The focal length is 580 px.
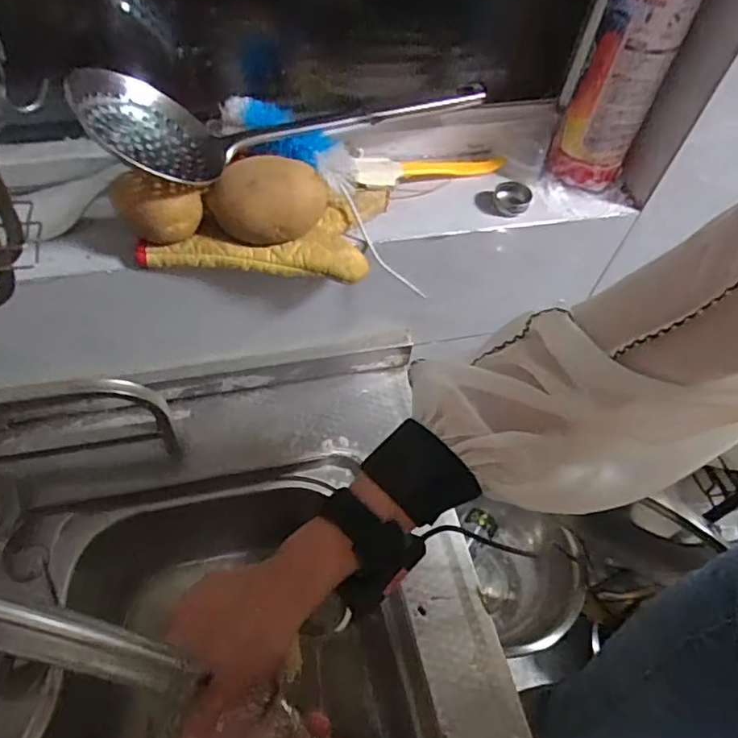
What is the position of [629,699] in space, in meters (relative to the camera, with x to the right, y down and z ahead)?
(0.271, 0.346, 0.606)

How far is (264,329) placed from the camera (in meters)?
0.619

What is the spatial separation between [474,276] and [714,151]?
243 mm

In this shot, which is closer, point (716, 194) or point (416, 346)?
point (716, 194)

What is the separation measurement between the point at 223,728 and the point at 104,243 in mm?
422

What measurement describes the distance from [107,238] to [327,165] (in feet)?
0.718

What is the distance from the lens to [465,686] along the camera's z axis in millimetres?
523

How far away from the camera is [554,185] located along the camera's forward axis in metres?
0.622

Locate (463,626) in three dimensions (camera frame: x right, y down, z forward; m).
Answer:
(0.089, 0.244, 0.545)

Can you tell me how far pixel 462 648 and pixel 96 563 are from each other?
44.7 centimetres

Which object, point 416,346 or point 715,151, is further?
point 416,346

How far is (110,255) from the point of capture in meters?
0.517

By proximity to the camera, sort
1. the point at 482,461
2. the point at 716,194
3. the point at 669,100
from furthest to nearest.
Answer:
the point at 716,194 → the point at 669,100 → the point at 482,461

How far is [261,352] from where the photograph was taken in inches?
25.25

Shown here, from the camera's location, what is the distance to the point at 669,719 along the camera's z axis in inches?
23.05

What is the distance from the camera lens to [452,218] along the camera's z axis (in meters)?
0.584

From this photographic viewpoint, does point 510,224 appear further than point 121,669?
Yes

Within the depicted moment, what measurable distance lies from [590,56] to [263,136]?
0.314 m

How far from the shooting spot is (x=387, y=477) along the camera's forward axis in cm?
40.7

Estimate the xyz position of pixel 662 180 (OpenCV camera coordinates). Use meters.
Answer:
(0.286, -0.183, 0.588)

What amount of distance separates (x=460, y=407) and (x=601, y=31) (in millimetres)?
389

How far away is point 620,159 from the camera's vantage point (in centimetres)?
60.0

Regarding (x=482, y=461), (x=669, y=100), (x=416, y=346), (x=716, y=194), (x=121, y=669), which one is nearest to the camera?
(x=121, y=669)
